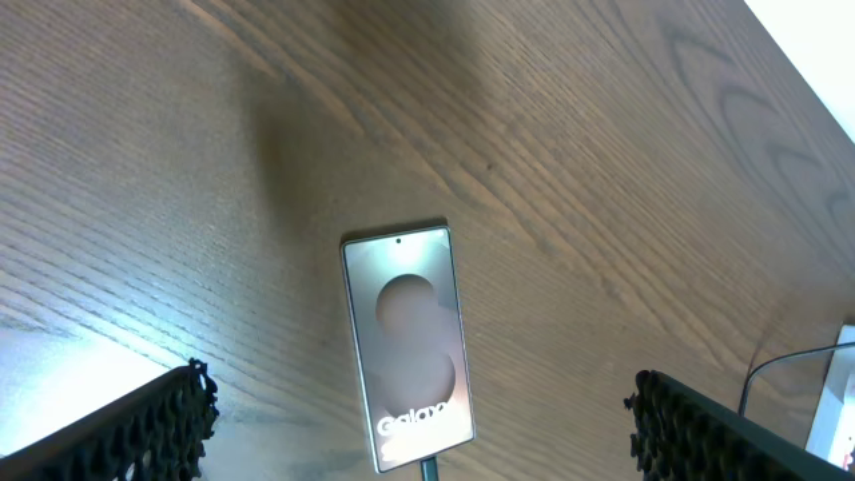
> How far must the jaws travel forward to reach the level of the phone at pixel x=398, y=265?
186 mm.
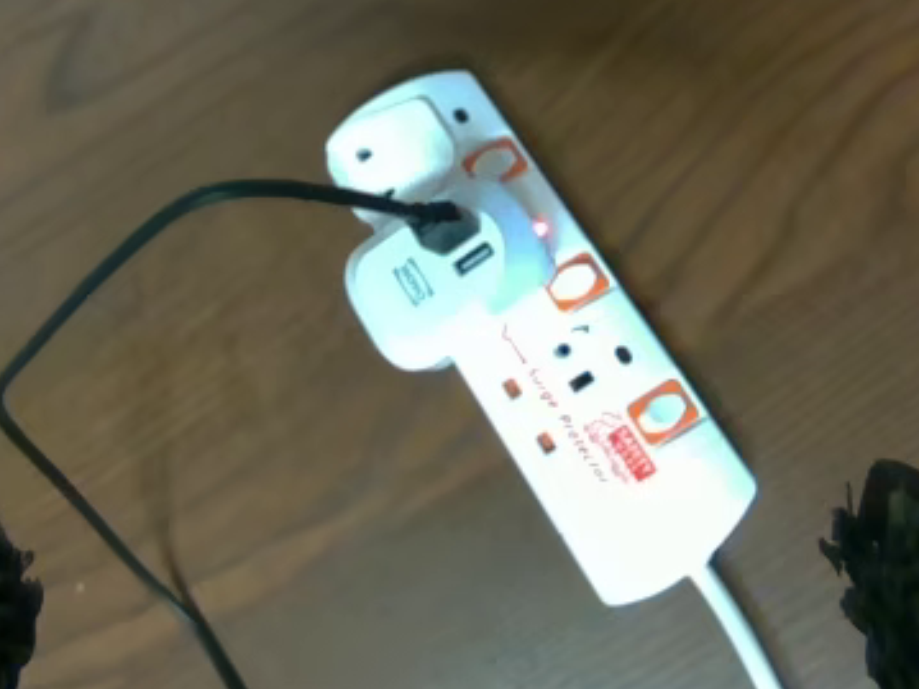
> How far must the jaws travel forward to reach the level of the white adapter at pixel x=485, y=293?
179 mm.
